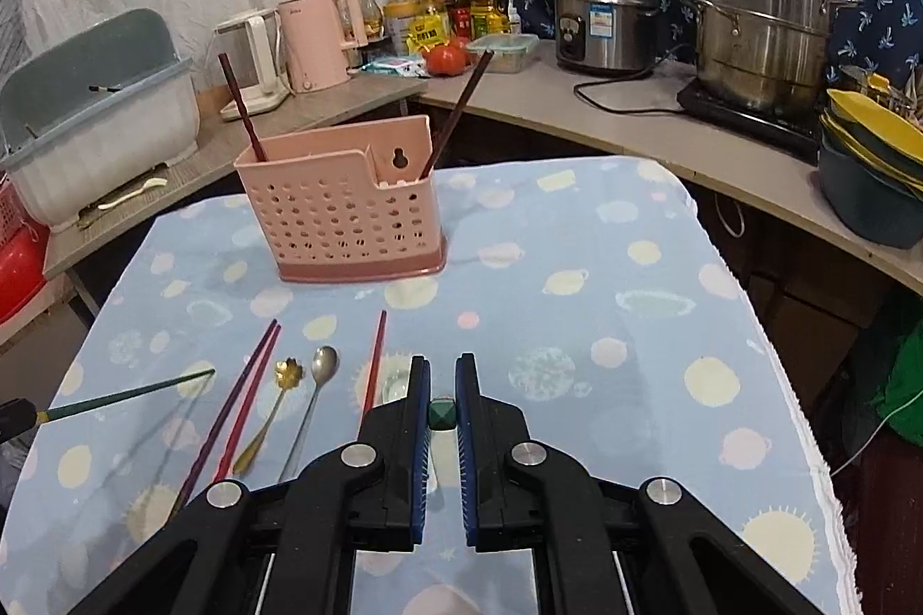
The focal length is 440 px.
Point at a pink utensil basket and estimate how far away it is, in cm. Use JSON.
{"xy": [340, 214], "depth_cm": 39.9}
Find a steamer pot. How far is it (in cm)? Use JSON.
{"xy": [765, 17], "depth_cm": 45.4}
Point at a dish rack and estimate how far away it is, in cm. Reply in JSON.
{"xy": [98, 123], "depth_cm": 52.2}
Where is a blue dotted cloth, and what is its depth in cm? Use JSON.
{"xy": [582, 284], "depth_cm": 39.2}
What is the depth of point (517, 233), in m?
0.47
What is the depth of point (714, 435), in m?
0.25
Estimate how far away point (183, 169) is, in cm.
65.4
